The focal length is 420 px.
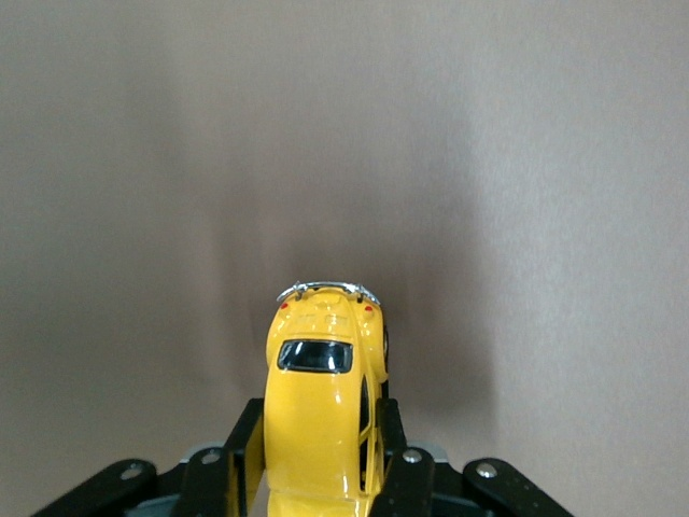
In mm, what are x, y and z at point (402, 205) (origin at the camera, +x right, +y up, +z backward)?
(21, 23, -162)

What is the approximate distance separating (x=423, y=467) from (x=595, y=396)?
0.281 ft

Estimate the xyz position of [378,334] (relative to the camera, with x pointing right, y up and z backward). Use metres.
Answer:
(0.011, -0.025, -0.145)

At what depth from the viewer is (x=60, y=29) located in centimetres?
18.1

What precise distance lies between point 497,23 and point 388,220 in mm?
82

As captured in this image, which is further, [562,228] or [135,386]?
[135,386]

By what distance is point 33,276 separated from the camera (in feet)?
0.632

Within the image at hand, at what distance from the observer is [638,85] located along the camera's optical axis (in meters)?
0.146

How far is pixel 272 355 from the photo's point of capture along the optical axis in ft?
0.449

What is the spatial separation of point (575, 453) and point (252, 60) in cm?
20.0

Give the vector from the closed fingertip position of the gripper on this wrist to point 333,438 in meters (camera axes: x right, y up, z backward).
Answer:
(0.006, 0.008, 0.036)

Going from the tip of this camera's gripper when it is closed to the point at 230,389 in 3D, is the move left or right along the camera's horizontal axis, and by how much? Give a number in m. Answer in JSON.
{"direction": "left", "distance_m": 0.040}

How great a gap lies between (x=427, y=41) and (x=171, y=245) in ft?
0.435

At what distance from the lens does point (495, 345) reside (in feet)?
0.525

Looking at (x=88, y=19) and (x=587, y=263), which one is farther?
(x=88, y=19)

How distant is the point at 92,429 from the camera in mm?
193

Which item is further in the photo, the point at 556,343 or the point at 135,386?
the point at 135,386

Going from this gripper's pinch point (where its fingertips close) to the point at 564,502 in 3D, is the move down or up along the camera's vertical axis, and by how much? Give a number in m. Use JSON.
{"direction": "down", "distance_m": 0.030}

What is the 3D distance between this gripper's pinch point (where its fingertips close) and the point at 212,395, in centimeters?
5.2

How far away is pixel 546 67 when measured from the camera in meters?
0.150

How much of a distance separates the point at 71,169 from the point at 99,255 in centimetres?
4.1

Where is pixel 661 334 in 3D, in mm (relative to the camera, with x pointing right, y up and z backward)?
(114, -26, -150)

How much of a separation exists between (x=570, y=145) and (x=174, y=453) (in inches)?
8.17

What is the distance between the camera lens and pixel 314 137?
16.6cm

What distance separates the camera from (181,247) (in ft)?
0.588
